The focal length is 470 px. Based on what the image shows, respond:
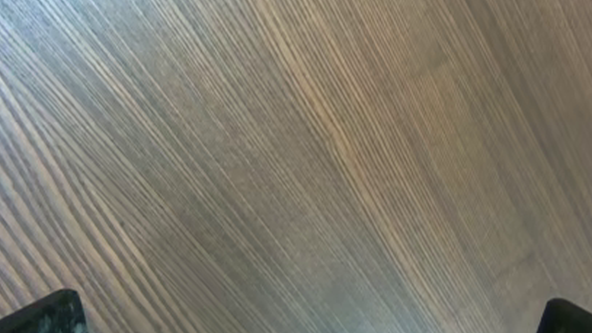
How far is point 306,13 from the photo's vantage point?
0.272 metres

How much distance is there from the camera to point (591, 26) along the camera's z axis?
0.337 meters

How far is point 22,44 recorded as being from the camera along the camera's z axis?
0.233m

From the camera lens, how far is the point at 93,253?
25.8 centimetres

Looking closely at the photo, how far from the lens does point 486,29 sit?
31.0 centimetres

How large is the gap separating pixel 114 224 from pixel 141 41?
0.098 metres

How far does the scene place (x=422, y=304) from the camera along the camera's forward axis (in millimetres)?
327

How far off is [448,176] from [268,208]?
127mm

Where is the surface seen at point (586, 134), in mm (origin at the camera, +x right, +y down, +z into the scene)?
(224, -25, 351)

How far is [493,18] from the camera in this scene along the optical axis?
0.310 meters

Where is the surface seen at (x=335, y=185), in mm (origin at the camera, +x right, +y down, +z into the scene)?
(25, 12, 294)

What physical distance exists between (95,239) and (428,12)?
0.238 meters

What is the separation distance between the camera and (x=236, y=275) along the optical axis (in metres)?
0.283

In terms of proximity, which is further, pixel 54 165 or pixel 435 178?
pixel 435 178

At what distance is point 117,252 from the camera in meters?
0.261

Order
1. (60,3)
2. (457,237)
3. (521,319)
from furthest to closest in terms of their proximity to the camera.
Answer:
(521,319) > (457,237) > (60,3)

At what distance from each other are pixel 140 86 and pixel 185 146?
0.129 ft

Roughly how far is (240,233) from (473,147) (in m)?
0.169

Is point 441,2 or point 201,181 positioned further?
point 441,2

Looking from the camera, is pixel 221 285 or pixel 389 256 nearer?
pixel 221 285

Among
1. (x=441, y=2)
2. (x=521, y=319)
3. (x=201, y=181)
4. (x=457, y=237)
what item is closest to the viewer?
(x=201, y=181)

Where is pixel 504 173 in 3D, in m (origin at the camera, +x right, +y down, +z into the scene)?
(0.149, 0.005, 0.332)

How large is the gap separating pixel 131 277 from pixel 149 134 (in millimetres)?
79
